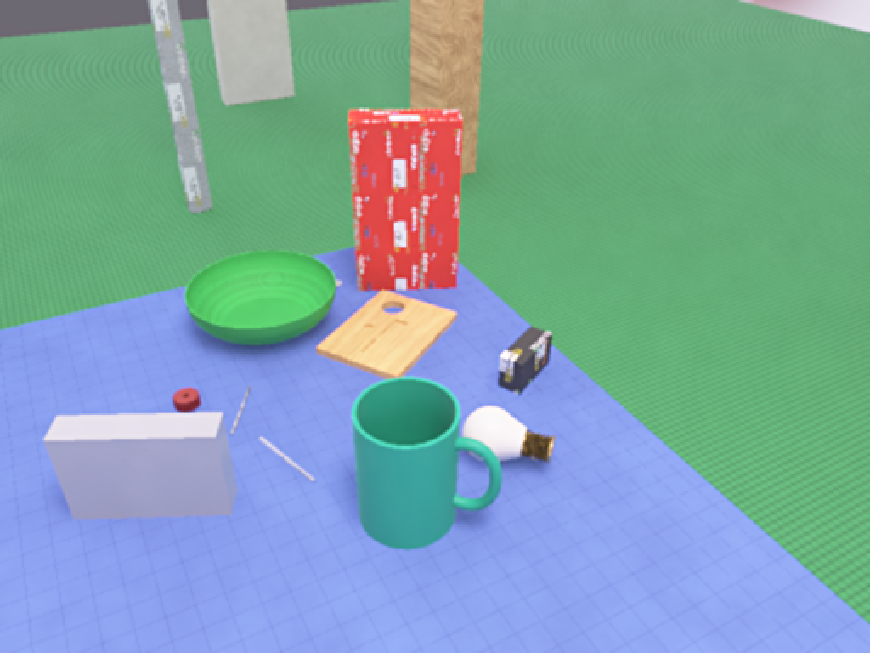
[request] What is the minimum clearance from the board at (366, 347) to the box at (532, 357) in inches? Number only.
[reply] 3.6
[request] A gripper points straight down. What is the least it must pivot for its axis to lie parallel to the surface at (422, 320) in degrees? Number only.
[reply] 90
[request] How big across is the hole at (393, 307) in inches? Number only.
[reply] 1.1
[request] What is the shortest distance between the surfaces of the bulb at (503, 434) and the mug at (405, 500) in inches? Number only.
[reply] 1.3
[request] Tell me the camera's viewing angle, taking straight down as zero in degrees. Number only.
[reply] 55
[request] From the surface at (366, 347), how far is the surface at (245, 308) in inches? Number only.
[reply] 6.6
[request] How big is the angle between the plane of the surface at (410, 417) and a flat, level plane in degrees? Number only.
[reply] 90
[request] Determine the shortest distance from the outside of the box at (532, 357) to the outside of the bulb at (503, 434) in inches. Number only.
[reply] 2.6
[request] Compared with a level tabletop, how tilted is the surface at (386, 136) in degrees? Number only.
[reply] 90
